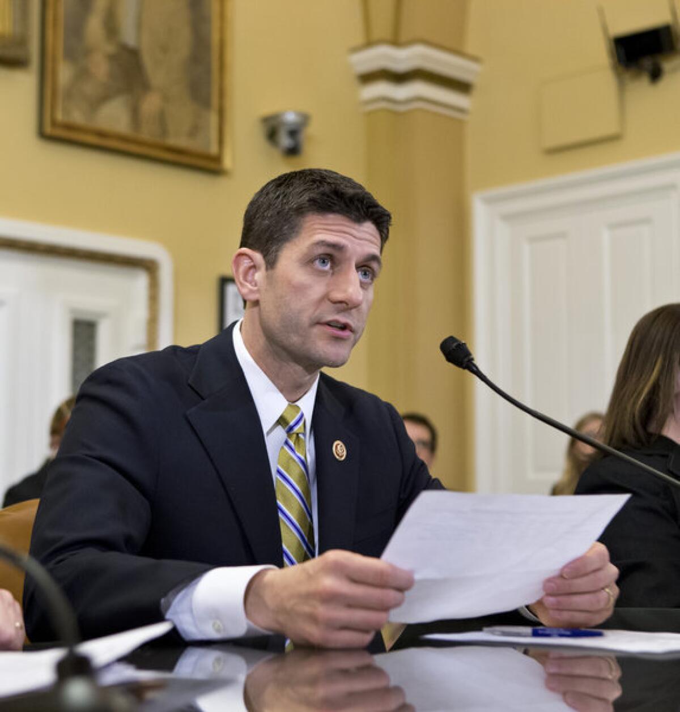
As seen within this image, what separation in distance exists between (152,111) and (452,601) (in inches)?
178

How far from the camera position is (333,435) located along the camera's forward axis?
213cm

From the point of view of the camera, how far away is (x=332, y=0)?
21.2ft

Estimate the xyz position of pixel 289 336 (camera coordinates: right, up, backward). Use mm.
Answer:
(-87, 34, -2076)

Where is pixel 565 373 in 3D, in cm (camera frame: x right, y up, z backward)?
(116, -9, -623)

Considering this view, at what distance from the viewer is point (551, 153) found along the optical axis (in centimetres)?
631

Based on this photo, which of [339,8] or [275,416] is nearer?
[275,416]

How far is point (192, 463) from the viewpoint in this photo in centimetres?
195

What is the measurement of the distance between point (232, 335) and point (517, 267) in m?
4.45

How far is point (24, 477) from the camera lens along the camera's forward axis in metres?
4.90

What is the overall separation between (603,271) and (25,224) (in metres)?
2.84

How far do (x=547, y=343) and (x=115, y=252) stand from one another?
231 centimetres

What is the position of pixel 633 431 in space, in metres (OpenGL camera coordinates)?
(0.69, -0.18, -2.85)

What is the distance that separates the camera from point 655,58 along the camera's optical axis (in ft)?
19.2

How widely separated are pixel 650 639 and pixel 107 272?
4266mm

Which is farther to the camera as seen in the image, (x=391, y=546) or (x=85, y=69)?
(x=85, y=69)

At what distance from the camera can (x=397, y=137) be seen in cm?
653

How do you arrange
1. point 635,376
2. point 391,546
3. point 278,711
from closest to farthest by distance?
1. point 278,711
2. point 391,546
3. point 635,376

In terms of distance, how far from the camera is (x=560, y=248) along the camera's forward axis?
6309mm

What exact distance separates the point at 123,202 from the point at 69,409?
127 cm

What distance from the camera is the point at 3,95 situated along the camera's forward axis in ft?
16.7

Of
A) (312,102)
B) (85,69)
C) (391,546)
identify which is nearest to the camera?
(391,546)

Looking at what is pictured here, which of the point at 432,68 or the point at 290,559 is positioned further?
the point at 432,68
